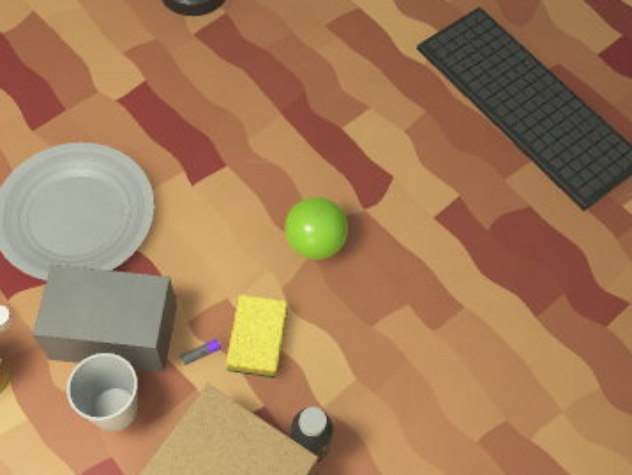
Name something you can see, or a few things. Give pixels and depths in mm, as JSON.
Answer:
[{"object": "bottle", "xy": [313, 431], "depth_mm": 1004}, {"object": "sponge", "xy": [256, 336], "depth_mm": 1133}]

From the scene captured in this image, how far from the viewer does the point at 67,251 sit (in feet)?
3.949

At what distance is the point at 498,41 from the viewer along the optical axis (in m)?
1.384

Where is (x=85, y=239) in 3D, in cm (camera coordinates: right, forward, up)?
(-31.1, 121.3, -0.2)

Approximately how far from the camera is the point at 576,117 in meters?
1.319

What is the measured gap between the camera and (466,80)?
1.343m

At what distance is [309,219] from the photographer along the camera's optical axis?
3.799ft

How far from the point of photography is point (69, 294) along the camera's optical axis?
1.084 meters

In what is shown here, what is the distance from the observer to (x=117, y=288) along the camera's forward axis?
3.573ft

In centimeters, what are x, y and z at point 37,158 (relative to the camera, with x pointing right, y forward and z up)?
(-38.8, 125.4, 11.1)

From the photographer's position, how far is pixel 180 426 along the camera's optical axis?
1025mm
